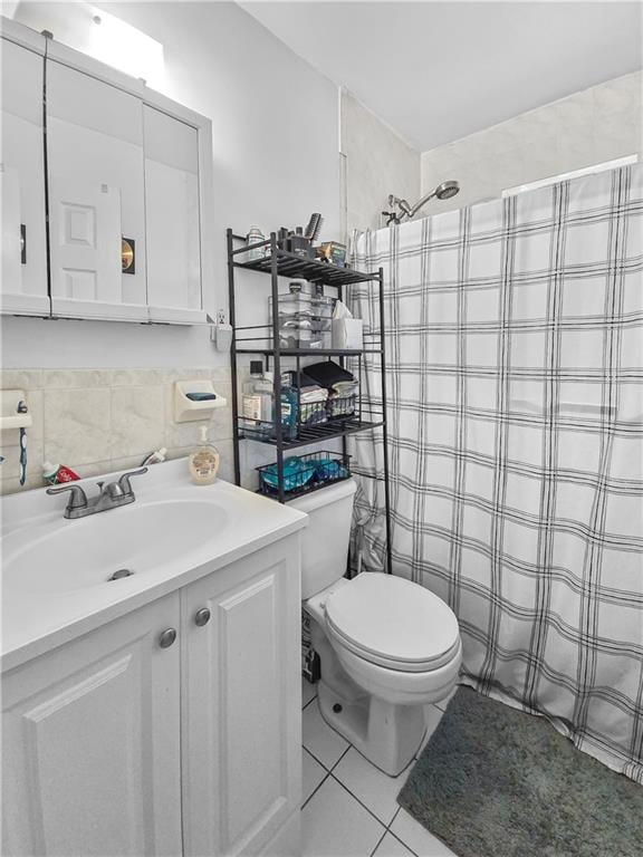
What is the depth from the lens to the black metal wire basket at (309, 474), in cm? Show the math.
Edges: (258, 485), (346, 461)
True span parallel to the image plane ≈ 33.6 cm
Span in the image = sqrt((346 - 258)^2 + (485 - 461)^2) = 91 px
Focal length ≈ 420 px
Distance = focal length * true span / span in the image = 420 * 33.6 / 91 = 155.1 cm
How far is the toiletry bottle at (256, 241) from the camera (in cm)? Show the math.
Edges: (255, 227), (255, 261)
True span parallel to the image plane ≈ 11.1 cm
Span in the image = 261 - 227 = 34 px
Distance = focal length * true span / span in the image = 420 * 11.1 / 34 = 137.1 cm
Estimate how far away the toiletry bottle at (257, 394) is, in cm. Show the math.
Edges: (258, 359), (259, 438)
True span parallel to the image plane ≈ 26.3 cm
Span in the image = sqrt((259 - 258)^2 + (438 - 359)^2) = 79 px
Distance = focal length * true span / span in the image = 420 * 26.3 / 79 = 139.8 cm
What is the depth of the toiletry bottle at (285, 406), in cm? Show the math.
Edges: (286, 372), (286, 440)
True span parallel to the image plane ≈ 22.5 cm
Span in the image = 440 - 372 = 68 px
Distance = focal length * true span / span in the image = 420 * 22.5 / 68 = 139.0 cm
